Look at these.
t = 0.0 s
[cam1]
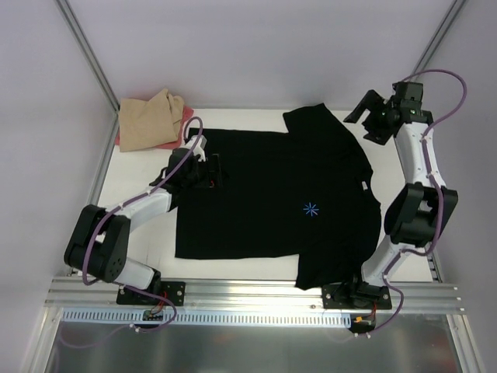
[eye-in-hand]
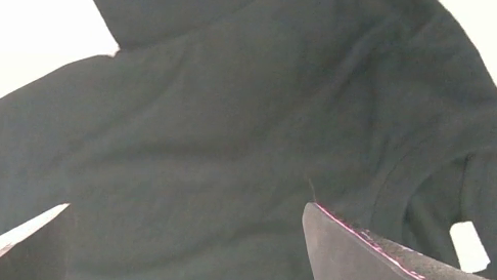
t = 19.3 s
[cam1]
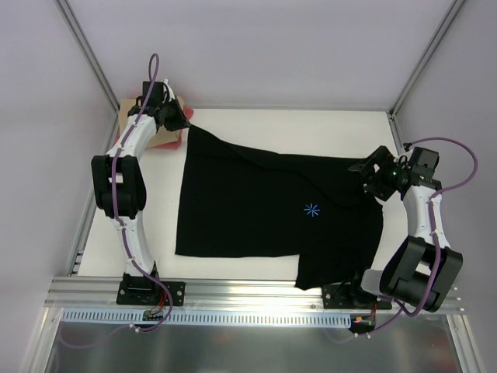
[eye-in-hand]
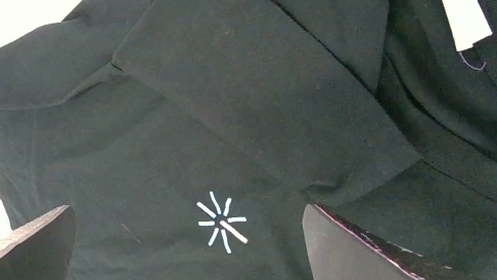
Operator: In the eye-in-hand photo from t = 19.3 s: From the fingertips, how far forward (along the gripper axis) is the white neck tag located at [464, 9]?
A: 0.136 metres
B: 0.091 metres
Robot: B
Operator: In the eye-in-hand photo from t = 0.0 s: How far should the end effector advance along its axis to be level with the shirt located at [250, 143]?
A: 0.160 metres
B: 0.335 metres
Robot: A
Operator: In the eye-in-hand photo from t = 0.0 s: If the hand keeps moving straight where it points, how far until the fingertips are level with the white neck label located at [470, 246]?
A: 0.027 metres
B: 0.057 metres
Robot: B
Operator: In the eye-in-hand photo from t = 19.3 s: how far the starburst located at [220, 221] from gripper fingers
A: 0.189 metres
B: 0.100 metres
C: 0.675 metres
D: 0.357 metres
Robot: A
